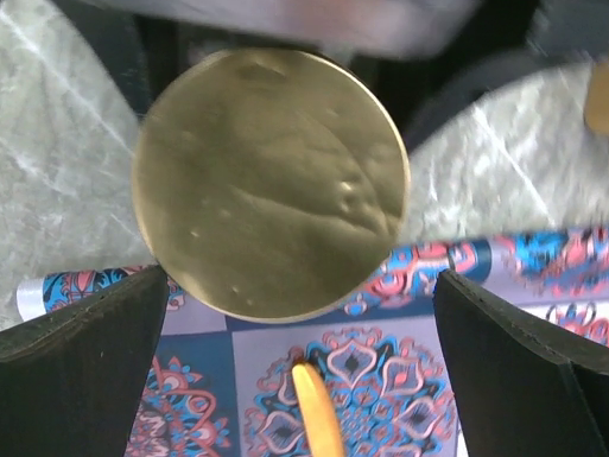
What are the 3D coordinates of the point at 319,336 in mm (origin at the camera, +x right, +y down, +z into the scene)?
(7, 52, 224)

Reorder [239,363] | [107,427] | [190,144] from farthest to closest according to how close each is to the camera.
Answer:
[239,363]
[190,144]
[107,427]

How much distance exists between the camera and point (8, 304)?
206mm

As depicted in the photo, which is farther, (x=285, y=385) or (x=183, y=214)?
(x=285, y=385)

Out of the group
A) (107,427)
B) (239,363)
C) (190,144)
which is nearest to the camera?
(107,427)

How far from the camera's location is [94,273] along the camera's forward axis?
19.8 cm

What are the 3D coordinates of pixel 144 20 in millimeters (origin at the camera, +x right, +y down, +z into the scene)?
(-40, -51, 115)

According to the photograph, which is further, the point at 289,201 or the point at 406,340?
the point at 406,340

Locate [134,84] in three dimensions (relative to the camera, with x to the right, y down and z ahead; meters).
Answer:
(-0.050, -0.042, 0.137)

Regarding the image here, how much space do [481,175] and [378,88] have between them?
67 millimetres

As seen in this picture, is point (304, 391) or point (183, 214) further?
point (304, 391)

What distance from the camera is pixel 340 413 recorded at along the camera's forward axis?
237mm

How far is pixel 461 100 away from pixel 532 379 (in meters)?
0.09

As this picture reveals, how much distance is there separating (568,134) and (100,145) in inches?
8.21

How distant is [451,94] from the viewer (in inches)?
5.23

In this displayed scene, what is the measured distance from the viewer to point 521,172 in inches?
8.50

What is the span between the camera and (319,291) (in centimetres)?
14.5

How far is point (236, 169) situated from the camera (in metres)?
0.14

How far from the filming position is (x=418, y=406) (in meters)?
0.24

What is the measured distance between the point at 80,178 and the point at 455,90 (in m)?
0.15

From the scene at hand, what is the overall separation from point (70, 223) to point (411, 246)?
0.15 meters

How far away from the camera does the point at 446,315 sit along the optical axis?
0.13 meters

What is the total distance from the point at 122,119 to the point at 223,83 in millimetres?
81
